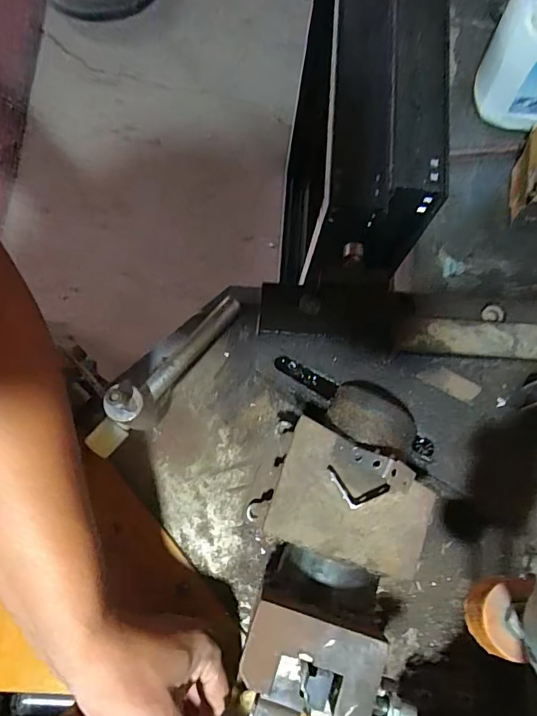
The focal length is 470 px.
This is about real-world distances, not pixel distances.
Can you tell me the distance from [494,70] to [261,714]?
2.447 ft

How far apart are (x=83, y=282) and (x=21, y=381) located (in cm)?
123.0

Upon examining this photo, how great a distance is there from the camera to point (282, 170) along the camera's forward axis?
5.223 feet

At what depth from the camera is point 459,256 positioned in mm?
614

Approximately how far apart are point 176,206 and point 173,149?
0.194 metres

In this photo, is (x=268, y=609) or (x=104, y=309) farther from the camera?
(x=104, y=309)

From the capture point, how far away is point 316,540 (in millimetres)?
296

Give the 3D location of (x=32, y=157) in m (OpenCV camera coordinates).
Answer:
(-0.727, -0.602, 1.620)

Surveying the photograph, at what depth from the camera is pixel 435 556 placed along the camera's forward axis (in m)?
0.375

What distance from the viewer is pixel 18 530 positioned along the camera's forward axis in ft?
0.879

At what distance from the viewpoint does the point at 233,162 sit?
1.655 m

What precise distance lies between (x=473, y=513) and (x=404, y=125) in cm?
45.7

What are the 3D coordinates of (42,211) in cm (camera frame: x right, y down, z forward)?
(-69.7, -43.5, 159.7)

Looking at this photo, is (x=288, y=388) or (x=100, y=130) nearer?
(x=288, y=388)

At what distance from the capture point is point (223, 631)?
0.363 metres

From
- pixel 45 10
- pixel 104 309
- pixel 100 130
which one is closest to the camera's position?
pixel 104 309

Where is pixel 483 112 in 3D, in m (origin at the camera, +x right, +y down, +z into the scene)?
(0.286, -0.313, 0.651)

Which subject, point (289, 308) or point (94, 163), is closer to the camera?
point (289, 308)

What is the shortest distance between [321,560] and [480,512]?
156mm

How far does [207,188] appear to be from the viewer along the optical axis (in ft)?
5.437

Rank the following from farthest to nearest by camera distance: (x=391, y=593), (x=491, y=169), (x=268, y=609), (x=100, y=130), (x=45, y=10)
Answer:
(x=45, y=10) > (x=100, y=130) > (x=491, y=169) > (x=391, y=593) > (x=268, y=609)

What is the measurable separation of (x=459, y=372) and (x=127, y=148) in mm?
1540

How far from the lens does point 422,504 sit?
30.2 cm
